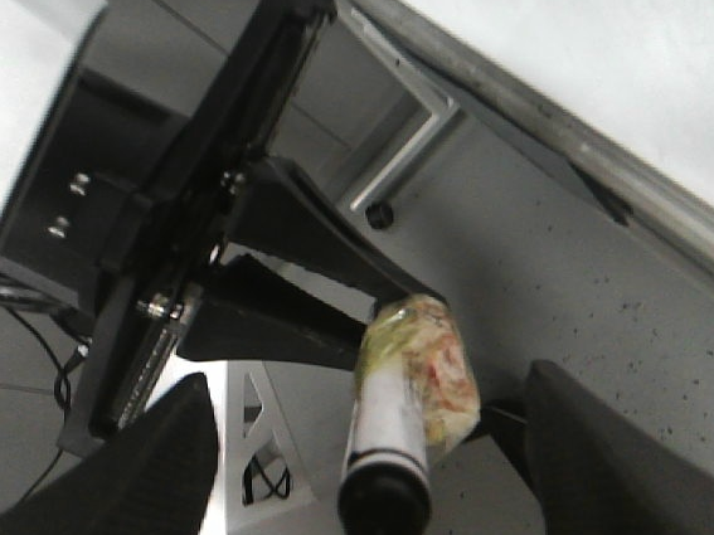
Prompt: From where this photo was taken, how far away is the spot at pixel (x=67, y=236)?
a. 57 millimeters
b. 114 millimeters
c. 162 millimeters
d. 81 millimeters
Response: c. 162 millimeters

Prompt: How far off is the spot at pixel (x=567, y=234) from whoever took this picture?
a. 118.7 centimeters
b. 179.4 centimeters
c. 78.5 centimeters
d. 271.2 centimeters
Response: a. 118.7 centimeters

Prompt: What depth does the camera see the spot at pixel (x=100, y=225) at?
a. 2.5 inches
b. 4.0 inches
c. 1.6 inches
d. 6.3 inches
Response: d. 6.3 inches

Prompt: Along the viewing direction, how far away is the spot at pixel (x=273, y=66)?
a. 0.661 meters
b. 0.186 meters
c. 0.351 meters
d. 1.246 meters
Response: b. 0.186 meters

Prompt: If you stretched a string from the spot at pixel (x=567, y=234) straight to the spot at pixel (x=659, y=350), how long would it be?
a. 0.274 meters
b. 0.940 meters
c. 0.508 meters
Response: a. 0.274 meters

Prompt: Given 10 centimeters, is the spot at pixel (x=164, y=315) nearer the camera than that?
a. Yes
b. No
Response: b. No

